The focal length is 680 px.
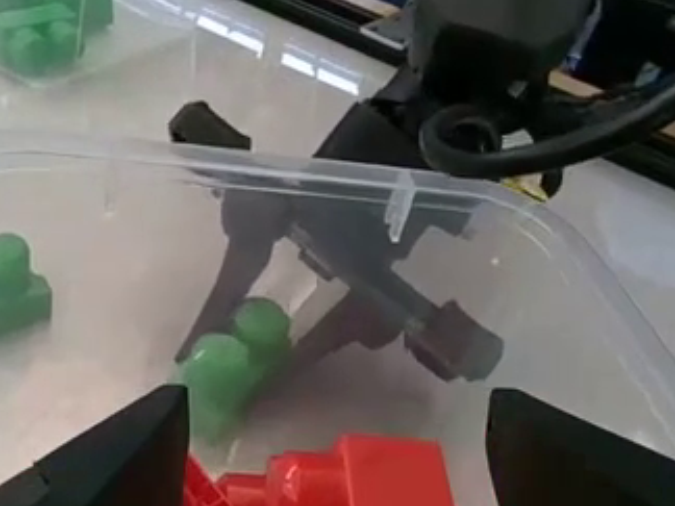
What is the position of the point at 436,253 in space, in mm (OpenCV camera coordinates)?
(35, 0, 250)

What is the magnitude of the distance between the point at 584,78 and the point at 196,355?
795mm

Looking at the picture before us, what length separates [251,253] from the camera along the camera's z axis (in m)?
0.247

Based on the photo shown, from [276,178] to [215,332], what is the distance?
7.9 centimetres

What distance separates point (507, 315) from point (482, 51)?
0.322 ft

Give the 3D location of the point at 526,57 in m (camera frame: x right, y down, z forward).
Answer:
(0.068, -0.071, 0.262)

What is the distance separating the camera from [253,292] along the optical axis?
10.31 inches

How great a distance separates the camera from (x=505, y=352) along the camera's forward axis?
10.34 inches

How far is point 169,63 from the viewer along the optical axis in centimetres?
58.4

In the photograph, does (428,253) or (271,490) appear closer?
(271,490)

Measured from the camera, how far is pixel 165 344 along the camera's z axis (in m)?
0.273

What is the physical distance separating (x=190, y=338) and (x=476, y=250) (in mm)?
118

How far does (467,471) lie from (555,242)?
13.2cm

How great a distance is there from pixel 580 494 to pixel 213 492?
151 mm

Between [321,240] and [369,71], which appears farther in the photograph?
[369,71]

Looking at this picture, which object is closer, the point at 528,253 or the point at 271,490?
the point at 271,490

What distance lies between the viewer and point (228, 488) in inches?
8.31

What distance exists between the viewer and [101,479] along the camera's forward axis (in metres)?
0.068

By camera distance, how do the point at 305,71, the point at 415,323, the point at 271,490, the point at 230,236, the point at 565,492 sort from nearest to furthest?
1. the point at 565,492
2. the point at 271,490
3. the point at 230,236
4. the point at 415,323
5. the point at 305,71

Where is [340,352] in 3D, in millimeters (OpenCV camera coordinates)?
(1, 43, 291)

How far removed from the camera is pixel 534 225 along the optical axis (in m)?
0.243

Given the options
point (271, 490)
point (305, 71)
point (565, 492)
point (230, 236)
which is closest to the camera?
point (565, 492)

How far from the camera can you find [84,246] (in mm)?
231
